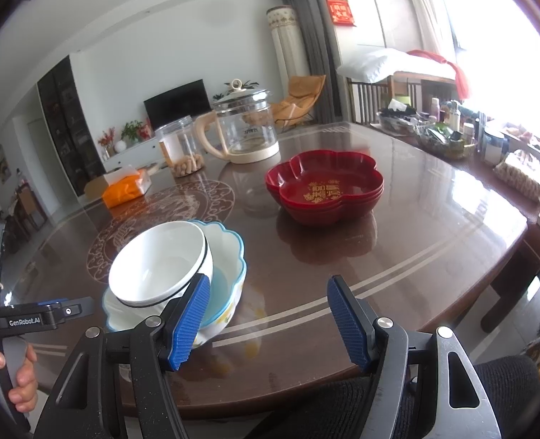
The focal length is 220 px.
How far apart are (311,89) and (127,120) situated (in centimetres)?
248.1

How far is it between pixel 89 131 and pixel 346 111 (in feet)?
11.495

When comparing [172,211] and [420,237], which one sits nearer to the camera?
[420,237]

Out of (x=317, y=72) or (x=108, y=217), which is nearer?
(x=108, y=217)

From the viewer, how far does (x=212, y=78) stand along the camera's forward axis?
2.444m

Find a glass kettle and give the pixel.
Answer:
[243, 125]

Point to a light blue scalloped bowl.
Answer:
(229, 265)

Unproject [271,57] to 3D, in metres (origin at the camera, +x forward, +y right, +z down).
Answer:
(2.447, 0.035, -2.215)

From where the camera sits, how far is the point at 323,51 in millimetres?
1931

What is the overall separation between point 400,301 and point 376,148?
43.3cm

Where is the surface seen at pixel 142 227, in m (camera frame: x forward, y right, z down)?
(0.407, -0.266, 0.018)

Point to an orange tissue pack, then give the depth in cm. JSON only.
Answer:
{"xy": [125, 186], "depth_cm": 53.6}

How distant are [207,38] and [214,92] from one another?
2.705 ft

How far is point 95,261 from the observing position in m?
0.342

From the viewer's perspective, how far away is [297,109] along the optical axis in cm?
185.1

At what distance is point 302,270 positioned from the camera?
24.7 cm

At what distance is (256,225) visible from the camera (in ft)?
1.100

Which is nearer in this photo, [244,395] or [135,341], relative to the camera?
[135,341]

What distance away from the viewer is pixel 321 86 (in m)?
1.909

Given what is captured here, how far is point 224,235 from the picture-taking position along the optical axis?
24.8cm
